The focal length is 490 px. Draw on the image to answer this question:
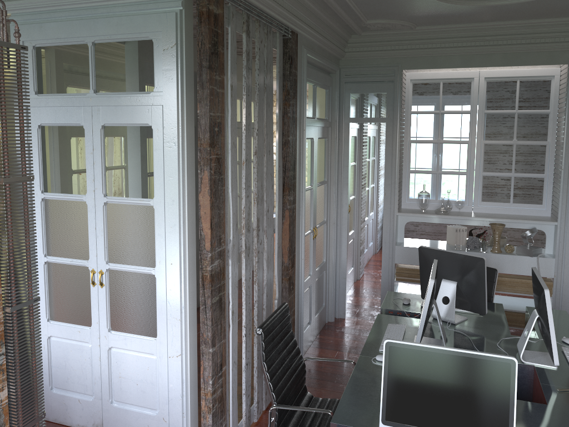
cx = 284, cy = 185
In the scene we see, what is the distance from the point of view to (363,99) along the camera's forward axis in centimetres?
514

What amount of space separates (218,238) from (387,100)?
2985mm

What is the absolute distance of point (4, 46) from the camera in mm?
1438

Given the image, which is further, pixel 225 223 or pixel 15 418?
pixel 225 223

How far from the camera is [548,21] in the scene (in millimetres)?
4175

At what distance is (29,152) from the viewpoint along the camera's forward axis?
10.7ft

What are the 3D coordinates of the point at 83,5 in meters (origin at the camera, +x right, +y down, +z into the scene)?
(-1.22, -1.10, 3.00)

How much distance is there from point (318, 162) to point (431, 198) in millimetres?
1438

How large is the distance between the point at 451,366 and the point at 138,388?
2143mm

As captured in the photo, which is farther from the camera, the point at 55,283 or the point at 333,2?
the point at 333,2

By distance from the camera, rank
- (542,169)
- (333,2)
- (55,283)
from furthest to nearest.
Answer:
(542,169), (333,2), (55,283)

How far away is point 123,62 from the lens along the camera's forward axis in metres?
2.97

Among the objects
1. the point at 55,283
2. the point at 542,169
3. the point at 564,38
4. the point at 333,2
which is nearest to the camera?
the point at 55,283

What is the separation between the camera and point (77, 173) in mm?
3169

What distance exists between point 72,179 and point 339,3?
2298 mm

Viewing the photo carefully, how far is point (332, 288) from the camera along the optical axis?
5268 millimetres

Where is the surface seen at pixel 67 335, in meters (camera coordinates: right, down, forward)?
(-1.46, 1.01, 3.31)

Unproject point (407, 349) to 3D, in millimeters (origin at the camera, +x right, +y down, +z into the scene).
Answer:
(479, 636, 1915)

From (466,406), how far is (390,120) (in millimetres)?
3545

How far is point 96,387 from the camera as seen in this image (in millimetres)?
3276

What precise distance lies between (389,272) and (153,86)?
329 centimetres

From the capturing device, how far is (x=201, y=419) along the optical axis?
270 cm

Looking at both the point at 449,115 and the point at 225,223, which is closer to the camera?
the point at 225,223
